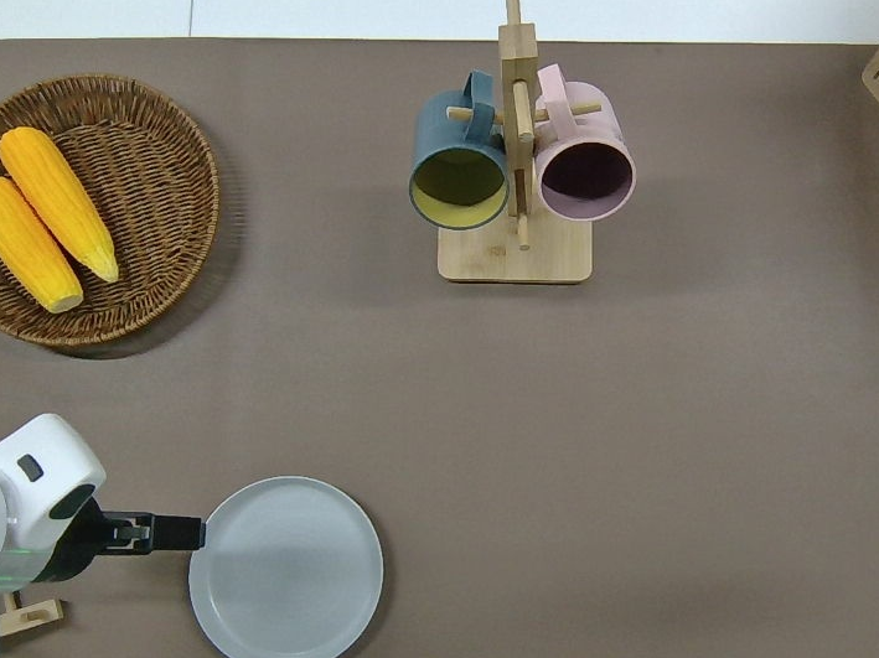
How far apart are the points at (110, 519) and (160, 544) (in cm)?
4.2
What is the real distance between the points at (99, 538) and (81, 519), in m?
0.025
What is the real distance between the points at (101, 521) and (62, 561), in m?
0.042
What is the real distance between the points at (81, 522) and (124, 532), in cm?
4.0
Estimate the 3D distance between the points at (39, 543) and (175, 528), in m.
0.118
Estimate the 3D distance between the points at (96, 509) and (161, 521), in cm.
4.7
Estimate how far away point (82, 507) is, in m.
0.644
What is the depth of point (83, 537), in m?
0.637
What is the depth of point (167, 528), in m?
0.686
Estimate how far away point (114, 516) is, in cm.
69.1
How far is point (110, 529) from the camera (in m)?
0.666
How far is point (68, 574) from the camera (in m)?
0.641
